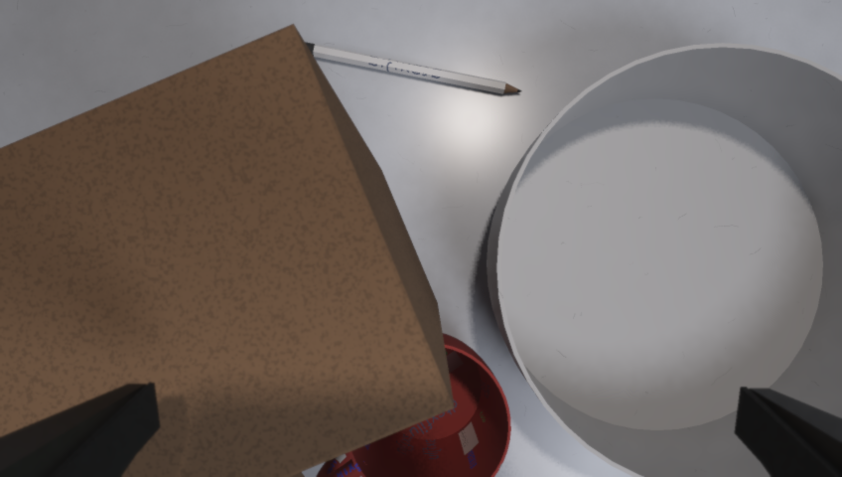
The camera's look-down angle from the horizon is 89 degrees.
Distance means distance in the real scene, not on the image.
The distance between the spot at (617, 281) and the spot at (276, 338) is 28 cm.
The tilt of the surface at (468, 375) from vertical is 90 degrees.
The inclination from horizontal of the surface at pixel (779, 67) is 90 degrees.
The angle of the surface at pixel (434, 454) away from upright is 7 degrees.
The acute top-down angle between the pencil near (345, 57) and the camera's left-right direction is 11 degrees.
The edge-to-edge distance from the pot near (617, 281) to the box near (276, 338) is 3 cm.
